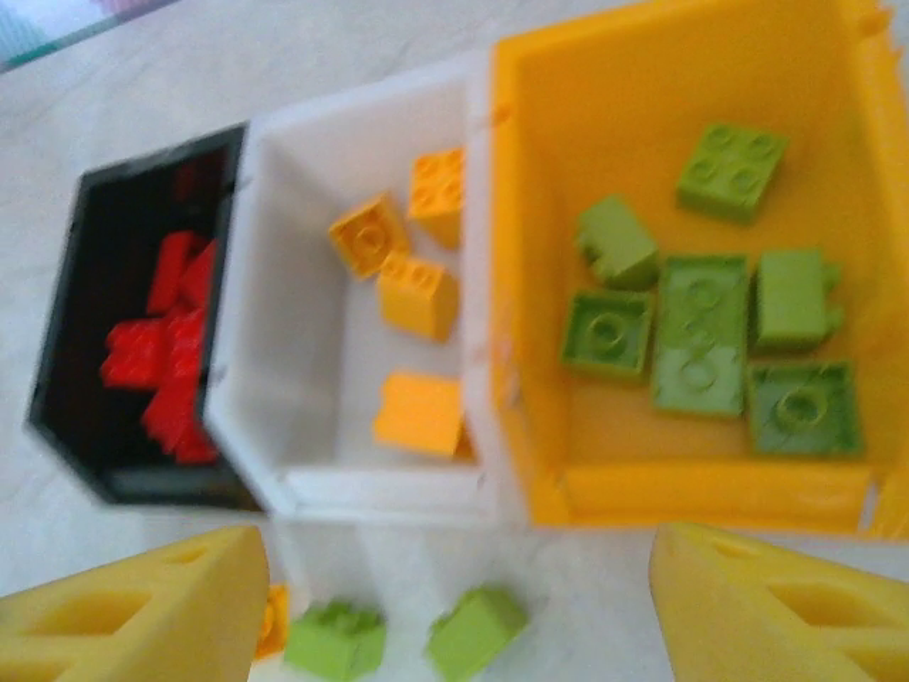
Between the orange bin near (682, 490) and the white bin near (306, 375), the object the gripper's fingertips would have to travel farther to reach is the white bin.
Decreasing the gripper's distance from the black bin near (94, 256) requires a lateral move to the left.
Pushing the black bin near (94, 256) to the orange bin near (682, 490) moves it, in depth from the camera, closer
